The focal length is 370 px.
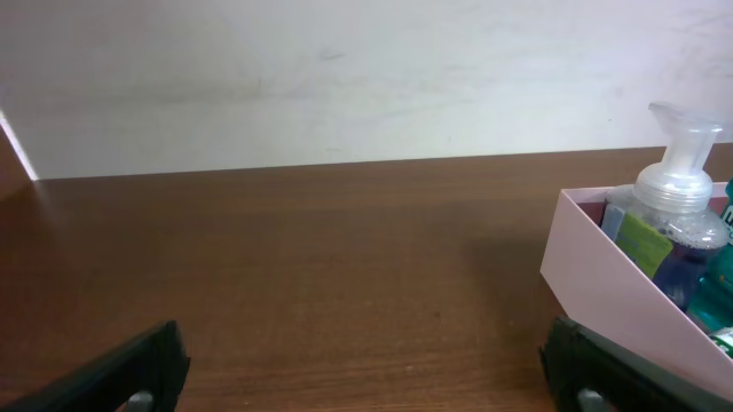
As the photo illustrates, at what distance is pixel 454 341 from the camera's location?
302 mm

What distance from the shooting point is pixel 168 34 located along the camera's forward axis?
52.2 cm

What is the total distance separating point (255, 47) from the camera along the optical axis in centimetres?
53.5

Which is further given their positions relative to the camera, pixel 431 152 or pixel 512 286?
pixel 431 152

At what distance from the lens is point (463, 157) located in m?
0.63

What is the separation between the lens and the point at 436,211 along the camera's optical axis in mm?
480

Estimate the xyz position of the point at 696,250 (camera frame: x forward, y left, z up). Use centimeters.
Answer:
(24.5, -22.0, -2.9)

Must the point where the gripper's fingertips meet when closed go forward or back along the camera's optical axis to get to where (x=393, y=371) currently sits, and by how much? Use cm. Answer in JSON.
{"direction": "forward", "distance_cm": 18.5}

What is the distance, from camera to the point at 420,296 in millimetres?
348

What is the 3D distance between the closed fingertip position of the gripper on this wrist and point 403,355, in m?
0.22

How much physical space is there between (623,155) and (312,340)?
0.59 m

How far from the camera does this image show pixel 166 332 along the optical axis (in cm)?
8.7

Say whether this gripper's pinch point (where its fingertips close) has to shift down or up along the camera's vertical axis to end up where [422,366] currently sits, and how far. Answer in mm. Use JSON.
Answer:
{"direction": "down", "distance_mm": 88}

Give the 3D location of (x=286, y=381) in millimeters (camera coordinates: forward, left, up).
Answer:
(276, 60, -131)

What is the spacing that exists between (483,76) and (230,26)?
14.86 inches

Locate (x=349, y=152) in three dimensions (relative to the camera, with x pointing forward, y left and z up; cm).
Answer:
(62.0, 2.9, 9.0)

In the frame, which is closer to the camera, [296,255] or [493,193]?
[296,255]

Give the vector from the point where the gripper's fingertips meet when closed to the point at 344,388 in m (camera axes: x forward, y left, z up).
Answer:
(0.175, 0.016, -0.099)

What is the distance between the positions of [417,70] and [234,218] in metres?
0.34

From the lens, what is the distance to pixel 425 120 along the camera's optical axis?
0.60 meters

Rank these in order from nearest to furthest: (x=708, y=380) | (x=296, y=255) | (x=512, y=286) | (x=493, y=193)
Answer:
(x=708, y=380) < (x=512, y=286) < (x=296, y=255) < (x=493, y=193)

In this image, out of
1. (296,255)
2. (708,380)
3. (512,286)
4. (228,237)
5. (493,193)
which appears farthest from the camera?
(493,193)

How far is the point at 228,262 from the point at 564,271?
1.091ft

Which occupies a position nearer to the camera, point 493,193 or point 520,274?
point 520,274

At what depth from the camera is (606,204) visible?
30.4 cm

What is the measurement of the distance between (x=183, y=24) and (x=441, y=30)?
14.34 inches

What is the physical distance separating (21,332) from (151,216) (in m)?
0.20
